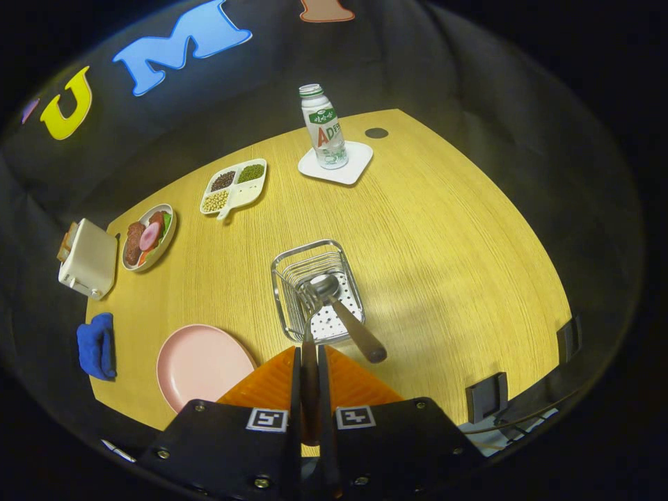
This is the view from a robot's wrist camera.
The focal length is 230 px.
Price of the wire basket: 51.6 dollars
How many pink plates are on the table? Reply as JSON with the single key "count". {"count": 1}
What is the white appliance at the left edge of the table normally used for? Toasting bread
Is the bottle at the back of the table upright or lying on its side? Standing upright
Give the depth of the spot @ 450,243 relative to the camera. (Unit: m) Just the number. 0.295
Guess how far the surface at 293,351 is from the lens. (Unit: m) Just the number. 0.127
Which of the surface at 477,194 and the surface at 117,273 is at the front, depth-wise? surface at 477,194
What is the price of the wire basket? The wire basket costs 51.6 dollars.
